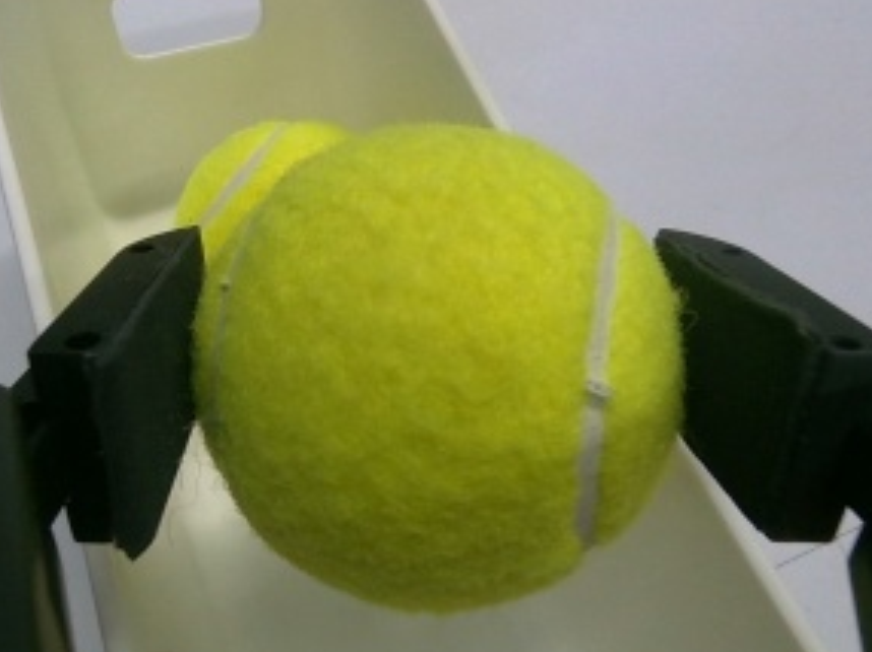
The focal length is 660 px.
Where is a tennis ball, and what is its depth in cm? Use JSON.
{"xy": [440, 330], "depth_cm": 6.0}
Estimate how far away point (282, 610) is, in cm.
17.9
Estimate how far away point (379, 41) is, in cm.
17.3
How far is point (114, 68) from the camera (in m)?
0.187
